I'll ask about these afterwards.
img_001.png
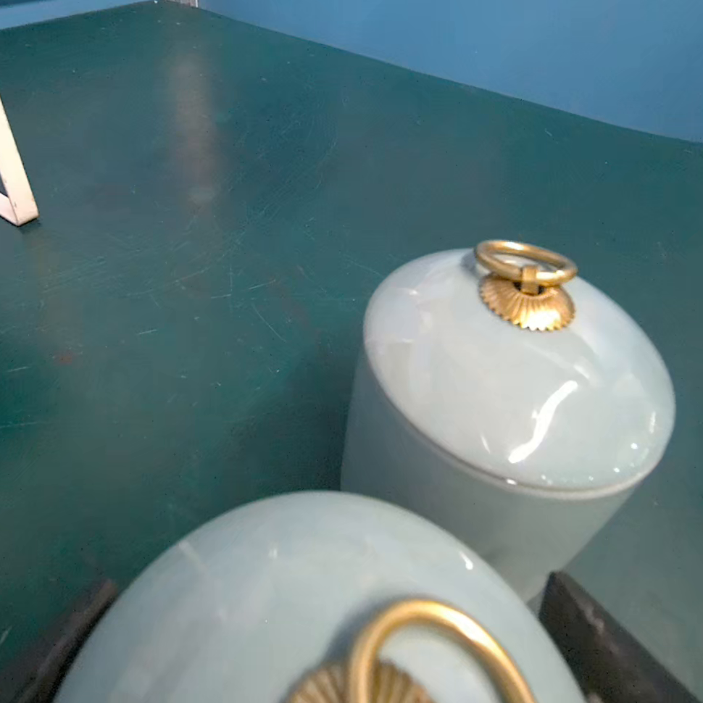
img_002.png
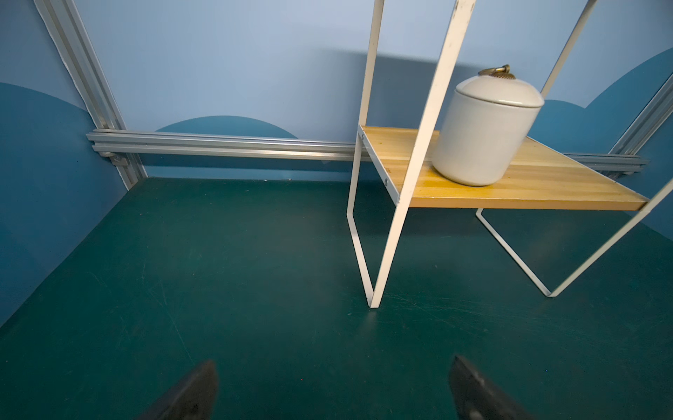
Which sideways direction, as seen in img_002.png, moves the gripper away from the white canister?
left
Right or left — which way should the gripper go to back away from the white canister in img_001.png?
left
